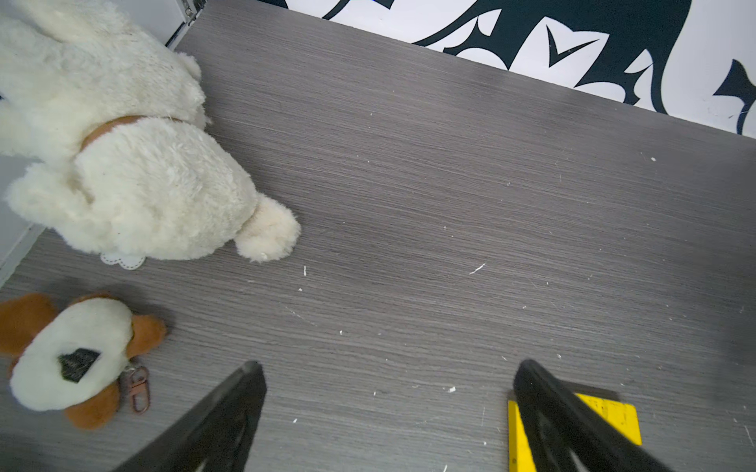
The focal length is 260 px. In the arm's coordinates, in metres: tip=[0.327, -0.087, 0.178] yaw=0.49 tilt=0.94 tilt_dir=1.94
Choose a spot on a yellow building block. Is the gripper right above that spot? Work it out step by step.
Yellow building block: at (620, 413)
Spot straight below the gripper: (354, 371)
Offset right in the image ~ 0.246 m
Offset up in the image ~ -0.035 m
Image right, in the arm's axes = (cos(yaw), sin(yaw)) = (cos(0.49), sin(0.49)) = (0.882, 0.471)
Image up, in the arm's axes = (-sin(yaw), cos(yaw)) = (-0.471, 0.882)
Move = offset right * image right + offset up * image up = 0.246 * (0.882, 0.471) + (-0.035) * (-0.471, 0.882) = (0.233, 0.085) m
Goal = tip + move = (0.327, -0.087) + (0.233, 0.085) = (0.560, -0.002) m
Distance to move = sqrt(0.233**2 + 0.085**2) = 0.248 m
Lined up (within 0.02 m)? 0.248 >= 0.02, so no
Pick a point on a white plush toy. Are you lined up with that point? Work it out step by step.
White plush toy: at (138, 187)
Spot straight below the gripper: (354, 371)
Offset right in the image ~ -0.158 m
Offset up in the image ~ 0.106 m
Image right, in the arm's axes = (cos(yaw), sin(yaw)) = (cos(0.49), sin(0.49)) = (0.882, 0.471)
Image up, in the arm's axes = (-sin(yaw), cos(yaw)) = (-0.471, 0.882)
Move = offset right * image right + offset up * image up = -0.158 * (0.882, 0.471) + 0.106 * (-0.471, 0.882) = (-0.189, 0.019) m
Goal = tip + move = (0.327, -0.087) + (-0.189, 0.019) = (0.138, -0.068) m
Distance to move = sqrt((-0.189)**2 + 0.019**2) = 0.190 m
Lined up (within 0.02 m)? 0.190 >= 0.02, so no
